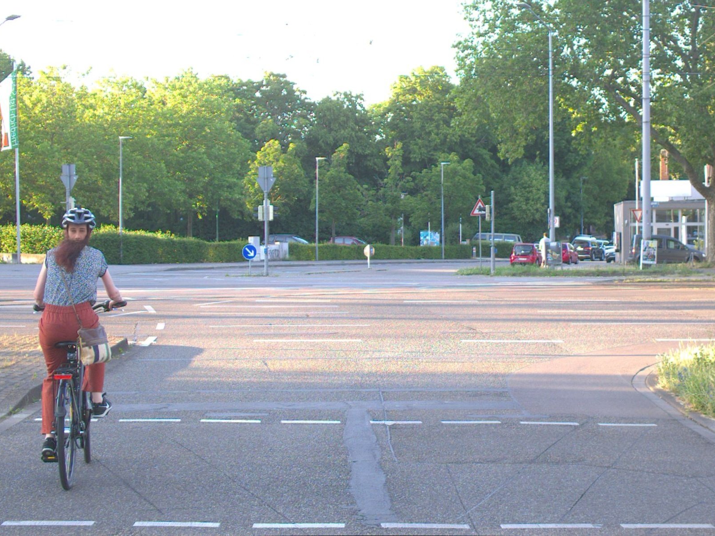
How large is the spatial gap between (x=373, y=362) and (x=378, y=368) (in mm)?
1018

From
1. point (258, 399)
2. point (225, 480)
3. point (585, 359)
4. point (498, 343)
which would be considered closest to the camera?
point (225, 480)

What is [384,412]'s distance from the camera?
13.8 metres

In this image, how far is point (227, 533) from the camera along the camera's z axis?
831 cm

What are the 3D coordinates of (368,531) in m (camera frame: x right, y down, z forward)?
(0.06, 1.44, 8.40)

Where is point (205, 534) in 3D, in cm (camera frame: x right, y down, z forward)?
(-82, 144, 832)

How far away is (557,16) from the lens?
62706 millimetres

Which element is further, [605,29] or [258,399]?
[605,29]

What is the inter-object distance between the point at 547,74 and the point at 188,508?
5540 cm

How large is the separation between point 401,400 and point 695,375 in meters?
3.08

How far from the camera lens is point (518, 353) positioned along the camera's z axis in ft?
67.4

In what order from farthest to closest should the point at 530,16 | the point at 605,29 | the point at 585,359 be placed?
the point at 530,16 → the point at 605,29 → the point at 585,359

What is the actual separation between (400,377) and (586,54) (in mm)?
45759

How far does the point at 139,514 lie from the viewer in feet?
29.1

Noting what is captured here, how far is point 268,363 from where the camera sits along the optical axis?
18597 millimetres

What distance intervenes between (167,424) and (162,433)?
1.81 ft

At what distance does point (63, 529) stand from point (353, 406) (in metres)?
5.82

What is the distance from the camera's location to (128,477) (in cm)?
1013

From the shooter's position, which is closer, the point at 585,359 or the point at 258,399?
the point at 258,399

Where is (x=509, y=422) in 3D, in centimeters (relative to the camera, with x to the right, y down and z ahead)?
(131, 132, 1318)

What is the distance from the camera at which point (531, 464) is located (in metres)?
11.1

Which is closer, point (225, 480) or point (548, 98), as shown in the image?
point (225, 480)

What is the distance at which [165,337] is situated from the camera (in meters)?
22.9
